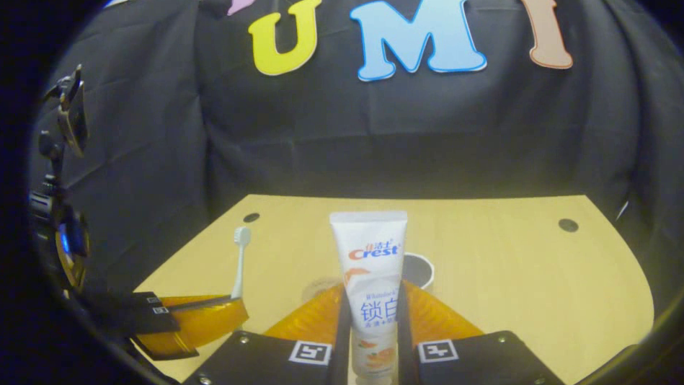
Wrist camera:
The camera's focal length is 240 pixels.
camera-to-spot at [326, 120] minus camera-to-spot at [508, 195]? Tell me briefly.
Answer: Around 15.0 cm, I think.
When you look at this picture and think about how far things are from the camera, which would you say is nearer, the spot at [210, 166] or the spot at [429, 82]? Tell me briefly.
Answer: Looks like the spot at [429, 82].
Which is the closer of the two, the spot at [556, 122] or the spot at [360, 350]? Tell me briefly.
Answer: The spot at [360, 350] is the nearer one.
What's the distance to the spot at [494, 169] from the camera position? Tell me briefly.
Answer: 49.8 cm from the camera.
Measure the spot at [494, 169] to the spot at [360, 350], straight line. Tell me briefly.
Answer: Approximately 57.2 cm.
